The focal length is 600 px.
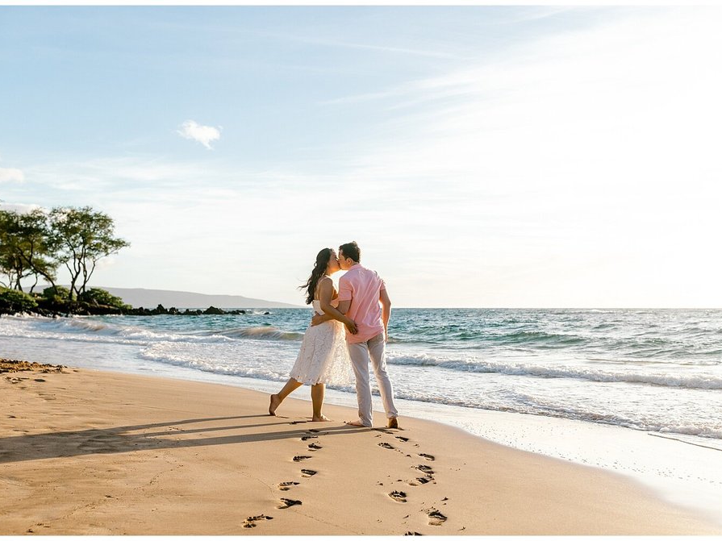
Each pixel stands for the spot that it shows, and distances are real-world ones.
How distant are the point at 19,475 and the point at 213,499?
1.45m

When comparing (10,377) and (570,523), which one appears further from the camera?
(10,377)

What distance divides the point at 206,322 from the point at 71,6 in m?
40.1

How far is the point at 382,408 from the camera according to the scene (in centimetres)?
908

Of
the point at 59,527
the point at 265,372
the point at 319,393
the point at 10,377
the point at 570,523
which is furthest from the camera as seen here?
the point at 265,372

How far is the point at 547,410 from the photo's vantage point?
28.8 ft

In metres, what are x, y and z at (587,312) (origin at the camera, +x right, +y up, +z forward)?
(26.29, -4.88, 70.73)

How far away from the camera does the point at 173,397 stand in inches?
343

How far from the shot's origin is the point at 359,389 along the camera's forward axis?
23.5ft

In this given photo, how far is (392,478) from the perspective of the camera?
4796 mm

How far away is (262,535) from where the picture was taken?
11.1 ft

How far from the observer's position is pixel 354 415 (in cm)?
817

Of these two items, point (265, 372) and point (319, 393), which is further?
point (265, 372)

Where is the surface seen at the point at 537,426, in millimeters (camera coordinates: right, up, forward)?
(2220, -1959, 7649)

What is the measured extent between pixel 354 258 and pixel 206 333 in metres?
25.0

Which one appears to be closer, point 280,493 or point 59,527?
point 59,527

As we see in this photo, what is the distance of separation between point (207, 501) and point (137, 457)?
1.32 metres

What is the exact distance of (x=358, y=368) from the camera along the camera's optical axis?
7208 millimetres

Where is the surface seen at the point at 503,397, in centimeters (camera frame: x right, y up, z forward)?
(235, -210, 1001)

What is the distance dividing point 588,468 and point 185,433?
3.90m

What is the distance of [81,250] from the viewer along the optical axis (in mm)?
53955

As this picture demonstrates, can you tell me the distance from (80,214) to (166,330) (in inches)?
1023

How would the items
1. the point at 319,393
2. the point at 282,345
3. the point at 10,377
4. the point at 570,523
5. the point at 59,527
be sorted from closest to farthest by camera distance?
1. the point at 59,527
2. the point at 570,523
3. the point at 319,393
4. the point at 10,377
5. the point at 282,345
